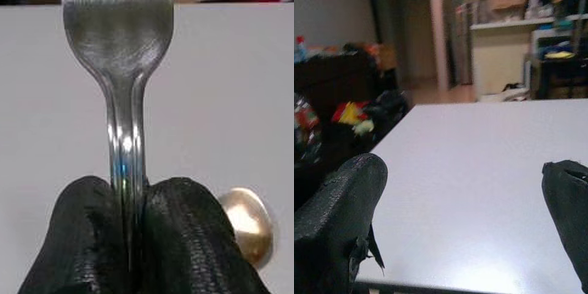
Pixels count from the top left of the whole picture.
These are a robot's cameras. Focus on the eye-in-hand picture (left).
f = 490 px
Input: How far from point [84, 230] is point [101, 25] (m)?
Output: 0.055
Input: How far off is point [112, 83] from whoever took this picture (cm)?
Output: 11.0
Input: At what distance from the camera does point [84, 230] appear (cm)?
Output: 7.5
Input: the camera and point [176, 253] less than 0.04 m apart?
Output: No.
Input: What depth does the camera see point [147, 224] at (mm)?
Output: 88
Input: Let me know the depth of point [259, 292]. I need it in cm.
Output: 6.7
